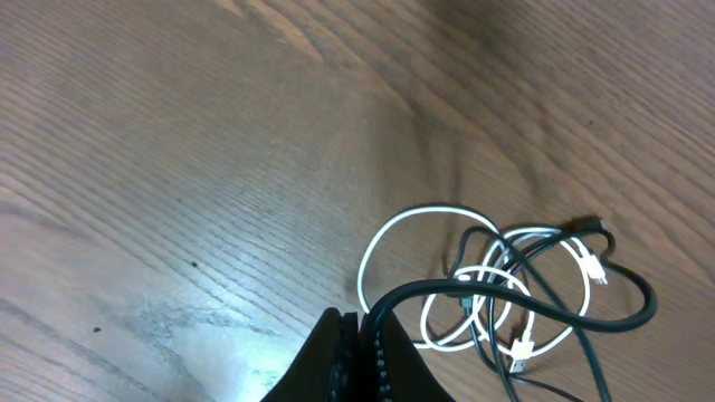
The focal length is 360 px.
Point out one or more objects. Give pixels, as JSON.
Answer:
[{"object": "white cable", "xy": [479, 269]}]

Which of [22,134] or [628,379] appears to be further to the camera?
[628,379]

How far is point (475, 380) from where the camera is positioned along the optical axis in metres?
0.266

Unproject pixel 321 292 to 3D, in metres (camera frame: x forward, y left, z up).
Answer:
(0.255, 0.027, -0.063)

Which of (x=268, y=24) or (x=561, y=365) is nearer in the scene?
(x=268, y=24)

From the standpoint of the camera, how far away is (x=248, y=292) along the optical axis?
251 mm

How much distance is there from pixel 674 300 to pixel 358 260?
245 mm

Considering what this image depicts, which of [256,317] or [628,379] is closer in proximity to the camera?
[256,317]

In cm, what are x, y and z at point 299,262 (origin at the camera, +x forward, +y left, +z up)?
(25.3, 4.2, -4.3)

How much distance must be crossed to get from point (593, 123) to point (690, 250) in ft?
0.410

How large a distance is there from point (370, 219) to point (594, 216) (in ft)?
0.549

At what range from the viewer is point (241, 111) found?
0.245 metres

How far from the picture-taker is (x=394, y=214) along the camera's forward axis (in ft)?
0.839

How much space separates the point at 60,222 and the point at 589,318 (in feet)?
1.248

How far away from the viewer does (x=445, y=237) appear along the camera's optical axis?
0.851ft

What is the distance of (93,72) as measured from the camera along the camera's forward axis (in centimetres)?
23.7

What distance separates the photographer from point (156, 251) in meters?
0.245

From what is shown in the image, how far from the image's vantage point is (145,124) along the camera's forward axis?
241 mm
